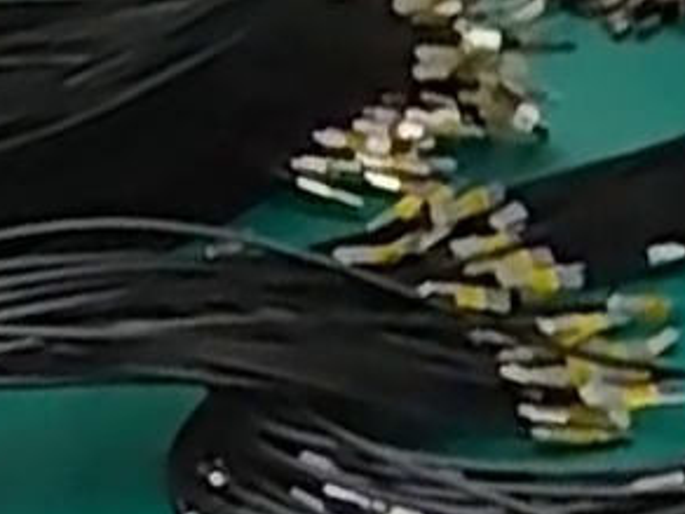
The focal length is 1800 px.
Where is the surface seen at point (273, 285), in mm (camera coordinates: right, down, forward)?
(-24, 10, 620)

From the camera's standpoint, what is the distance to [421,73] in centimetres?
81.1

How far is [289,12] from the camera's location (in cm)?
84.4

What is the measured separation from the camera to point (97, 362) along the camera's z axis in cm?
59.5

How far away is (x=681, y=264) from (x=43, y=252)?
265mm

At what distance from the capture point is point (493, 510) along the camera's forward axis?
0.54 meters

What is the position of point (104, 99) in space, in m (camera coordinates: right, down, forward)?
(-0.099, -0.065, 0.742)

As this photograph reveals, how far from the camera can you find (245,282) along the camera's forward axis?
61.6cm

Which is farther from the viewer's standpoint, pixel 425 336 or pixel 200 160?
pixel 200 160

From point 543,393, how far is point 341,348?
77 mm

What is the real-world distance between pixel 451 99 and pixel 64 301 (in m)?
0.30

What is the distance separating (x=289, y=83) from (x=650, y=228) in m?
0.22

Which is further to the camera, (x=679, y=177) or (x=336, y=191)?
(x=336, y=191)

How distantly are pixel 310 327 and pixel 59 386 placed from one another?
8.6 centimetres

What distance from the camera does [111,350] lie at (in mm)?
591

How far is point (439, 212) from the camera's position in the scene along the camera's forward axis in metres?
0.72

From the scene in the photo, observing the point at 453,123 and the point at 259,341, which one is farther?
the point at 453,123

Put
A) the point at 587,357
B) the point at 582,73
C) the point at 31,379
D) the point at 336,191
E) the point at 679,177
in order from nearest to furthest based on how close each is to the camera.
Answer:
the point at 31,379 → the point at 587,357 → the point at 679,177 → the point at 336,191 → the point at 582,73

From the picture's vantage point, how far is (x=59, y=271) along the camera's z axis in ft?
1.97

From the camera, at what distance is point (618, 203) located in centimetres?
72.3

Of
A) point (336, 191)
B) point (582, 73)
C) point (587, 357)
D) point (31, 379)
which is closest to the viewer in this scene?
point (31, 379)

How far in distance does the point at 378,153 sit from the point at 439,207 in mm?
125

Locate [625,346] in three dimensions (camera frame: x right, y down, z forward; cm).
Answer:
(10.4, 3.3, 67.4)
